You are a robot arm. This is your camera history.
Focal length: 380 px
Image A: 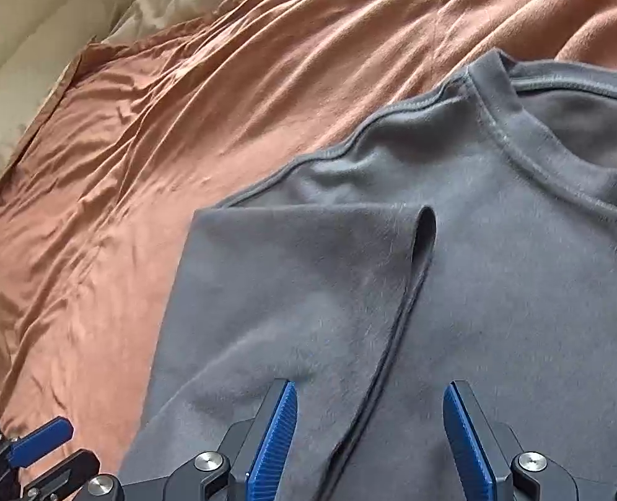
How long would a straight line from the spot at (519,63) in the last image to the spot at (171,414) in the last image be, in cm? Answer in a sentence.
As the crow flies, the spot at (519,63) in the last image to the spot at (171,414) in the last image is 26.6 cm.
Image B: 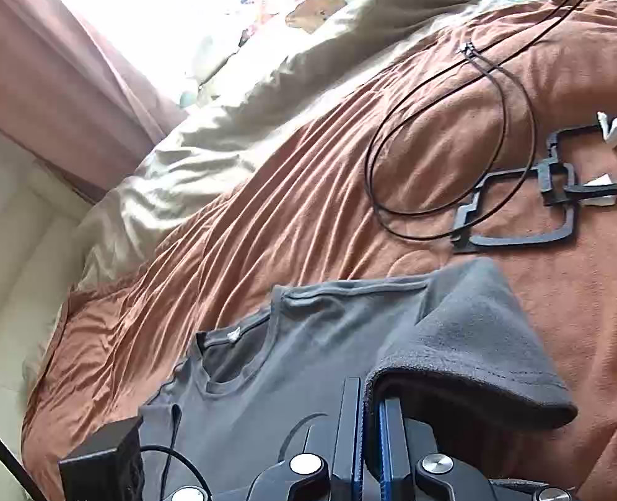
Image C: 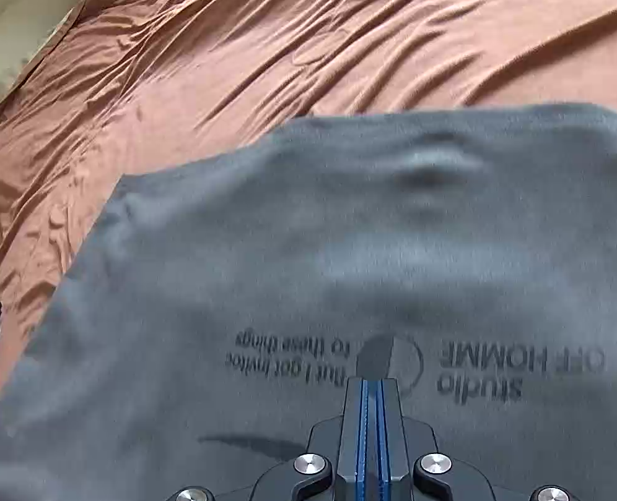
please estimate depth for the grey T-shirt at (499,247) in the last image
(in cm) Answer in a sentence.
The grey T-shirt at (499,247) in the last image lies at roughly 14.2 cm from the camera.
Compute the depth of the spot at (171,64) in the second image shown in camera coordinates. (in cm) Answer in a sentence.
In camera coordinates, the spot at (171,64) in the second image shown has a depth of 143.0 cm.
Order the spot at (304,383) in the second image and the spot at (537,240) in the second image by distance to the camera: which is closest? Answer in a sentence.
Comparing how far the spot at (304,383) in the second image and the spot at (537,240) in the second image are from the camera, the nearer is the spot at (537,240) in the second image.
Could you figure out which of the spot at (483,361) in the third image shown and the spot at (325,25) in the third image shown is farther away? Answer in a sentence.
Depth comparison of the spot at (483,361) in the third image shown and the spot at (325,25) in the third image shown: the farther is the spot at (325,25) in the third image shown.
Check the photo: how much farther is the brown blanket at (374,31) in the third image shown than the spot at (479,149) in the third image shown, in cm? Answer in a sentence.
Behind the spot at (479,149) in the third image shown, at a greater camera distance, sits the brown blanket at (374,31) in the third image shown, by 11.5 cm.
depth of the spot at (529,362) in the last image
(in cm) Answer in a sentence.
The distance between the lens and the spot at (529,362) in the last image is 11.5 cm.
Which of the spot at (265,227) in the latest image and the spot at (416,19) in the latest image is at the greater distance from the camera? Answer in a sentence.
Given the spot at (265,227) in the latest image and the spot at (416,19) in the latest image, the farther one from the lens is the spot at (416,19) in the latest image.
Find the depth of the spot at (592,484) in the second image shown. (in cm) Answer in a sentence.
From the lens, the spot at (592,484) in the second image shown is about 13.3 cm away.
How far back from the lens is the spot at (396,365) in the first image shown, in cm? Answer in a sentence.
The depth of the spot at (396,365) in the first image shown is 14.6 cm.
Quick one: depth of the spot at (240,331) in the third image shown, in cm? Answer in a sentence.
The estimated depth of the spot at (240,331) in the third image shown from the camera is 18.1 cm.
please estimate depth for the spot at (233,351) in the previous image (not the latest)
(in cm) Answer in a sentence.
In camera coordinates, the spot at (233,351) in the previous image (not the latest) has a depth of 42.1 cm.
